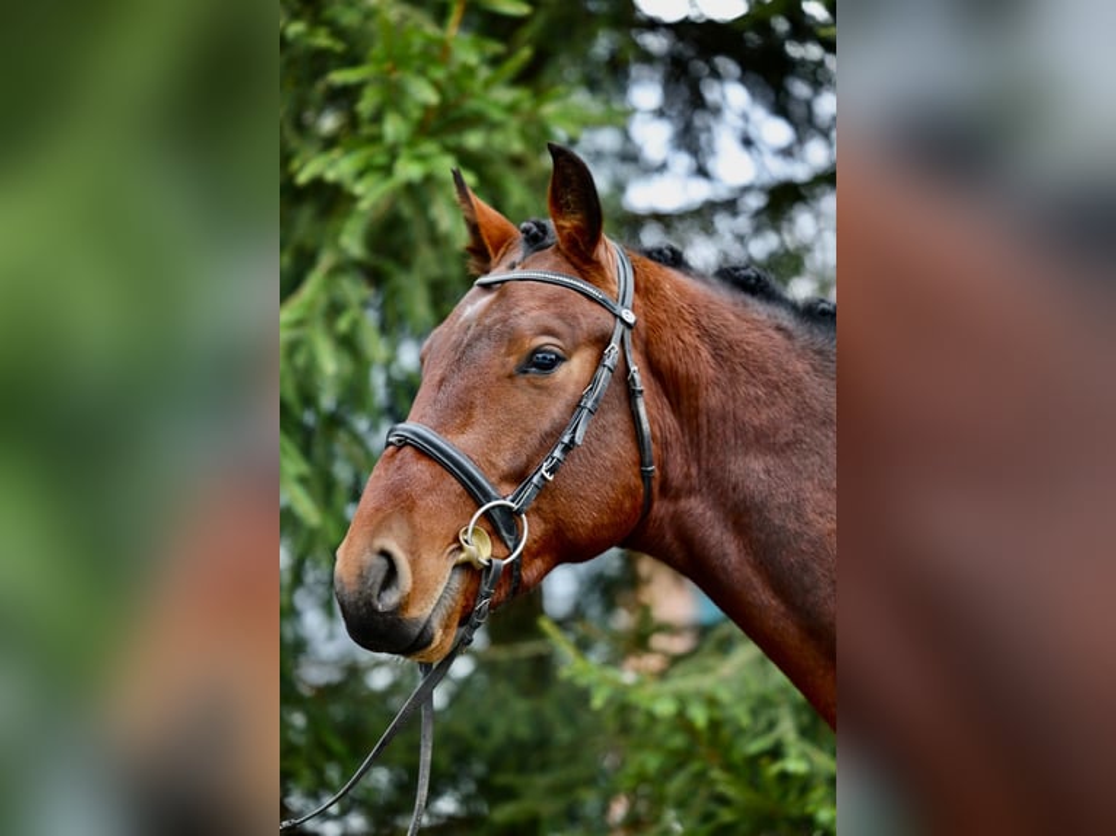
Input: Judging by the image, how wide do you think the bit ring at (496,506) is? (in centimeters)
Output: 7.1 centimeters
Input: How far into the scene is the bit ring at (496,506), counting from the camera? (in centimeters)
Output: 192.2 centimeters
